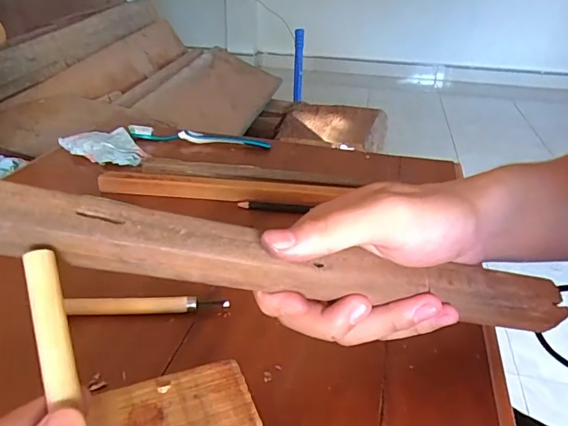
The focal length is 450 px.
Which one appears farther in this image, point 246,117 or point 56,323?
point 246,117

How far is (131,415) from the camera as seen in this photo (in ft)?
0.69

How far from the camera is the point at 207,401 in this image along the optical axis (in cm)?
21.8

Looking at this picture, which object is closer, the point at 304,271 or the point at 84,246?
the point at 84,246

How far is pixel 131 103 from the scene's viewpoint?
4.452 feet

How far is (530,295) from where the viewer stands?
25.5 cm

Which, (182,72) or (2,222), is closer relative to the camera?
(2,222)

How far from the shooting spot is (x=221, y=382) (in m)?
0.23

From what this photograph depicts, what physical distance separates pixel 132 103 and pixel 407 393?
51.23 inches

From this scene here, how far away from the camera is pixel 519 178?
27.0cm

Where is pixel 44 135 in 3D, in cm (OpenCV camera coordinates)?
(-49.7, -16.1, 92.5)

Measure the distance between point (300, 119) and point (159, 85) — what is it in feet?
1.57

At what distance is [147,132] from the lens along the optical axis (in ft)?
2.01

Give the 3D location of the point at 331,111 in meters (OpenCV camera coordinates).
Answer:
(0.156, -0.338, 1.496)

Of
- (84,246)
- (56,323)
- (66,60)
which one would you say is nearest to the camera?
(56,323)

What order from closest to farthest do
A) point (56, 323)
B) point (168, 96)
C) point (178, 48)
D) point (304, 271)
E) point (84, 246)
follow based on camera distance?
1. point (56, 323)
2. point (84, 246)
3. point (304, 271)
4. point (168, 96)
5. point (178, 48)

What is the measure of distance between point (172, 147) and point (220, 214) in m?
0.18

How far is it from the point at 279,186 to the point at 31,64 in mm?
1102

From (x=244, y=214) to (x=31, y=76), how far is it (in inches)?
41.44

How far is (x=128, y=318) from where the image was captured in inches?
12.52

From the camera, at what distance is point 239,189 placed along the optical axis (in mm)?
459

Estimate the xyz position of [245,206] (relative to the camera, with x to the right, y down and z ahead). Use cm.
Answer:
(-4.0, -0.6, 45.6)

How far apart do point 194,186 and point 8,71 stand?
0.99 metres
